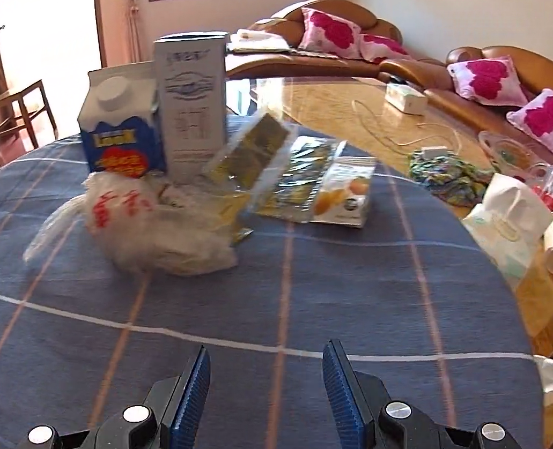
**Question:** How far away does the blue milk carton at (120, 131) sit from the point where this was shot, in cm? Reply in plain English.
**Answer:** The camera sees the blue milk carton at (120, 131) at a depth of 25.0 centimeters.

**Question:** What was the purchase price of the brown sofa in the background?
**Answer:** The price of the sofa cannot be determined from this photo.

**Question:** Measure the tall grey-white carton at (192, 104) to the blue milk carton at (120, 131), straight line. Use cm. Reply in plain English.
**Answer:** The distance separating the tall grey-white carton at (192, 104) and the blue milk carton at (120, 131) is roughly 6.5 centimeters.

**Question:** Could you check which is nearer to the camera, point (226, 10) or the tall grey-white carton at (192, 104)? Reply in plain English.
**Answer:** Looking at point (226, 10) and the tall grey-white carton at (192, 104), what sits nearer the lens is the tall grey-white carton at (192, 104).

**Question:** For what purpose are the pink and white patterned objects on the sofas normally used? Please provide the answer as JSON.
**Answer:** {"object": "cushion", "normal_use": "providing comfort and support when sitting, and decorating a sofa"}

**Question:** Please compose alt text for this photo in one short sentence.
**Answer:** Cartons, packets and a plastic bag rest on a checked blue tablecloth in a living room, with two gripper fingers in the foreground.

